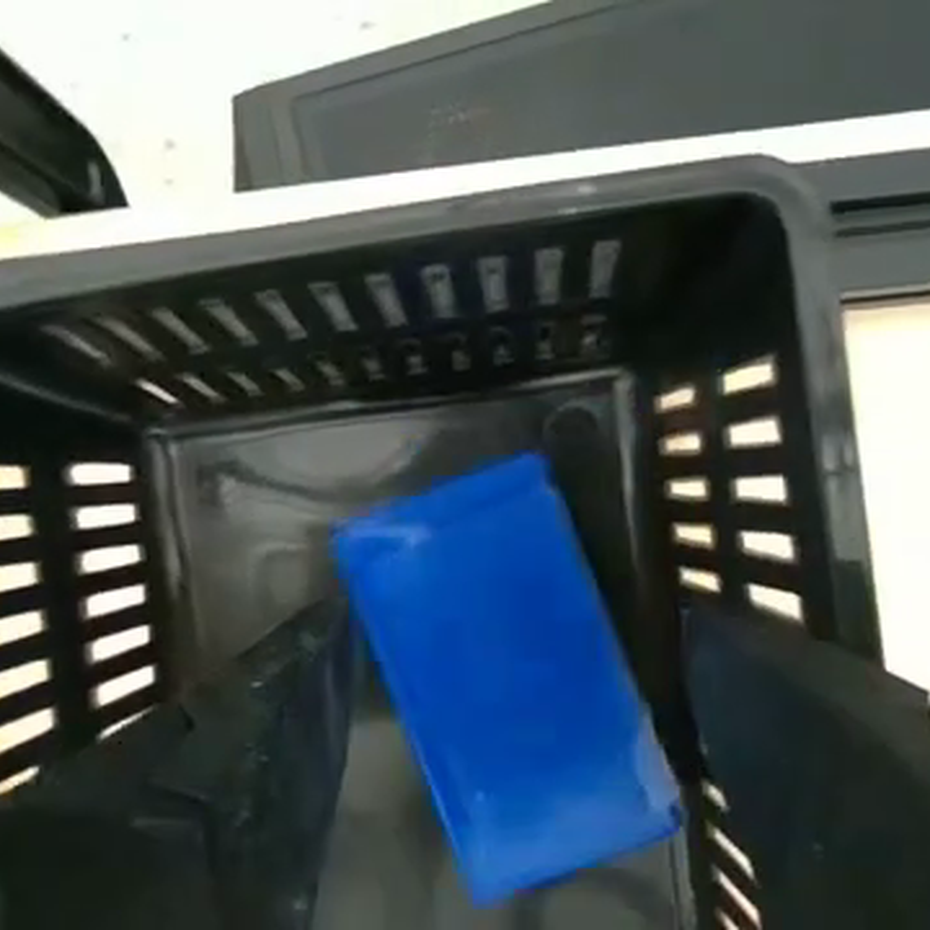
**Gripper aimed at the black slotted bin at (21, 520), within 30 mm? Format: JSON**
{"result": false}

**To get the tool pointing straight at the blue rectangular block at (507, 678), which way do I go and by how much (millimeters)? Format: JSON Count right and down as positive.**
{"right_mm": 0, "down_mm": 11}

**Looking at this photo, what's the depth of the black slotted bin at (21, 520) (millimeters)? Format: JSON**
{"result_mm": 115}

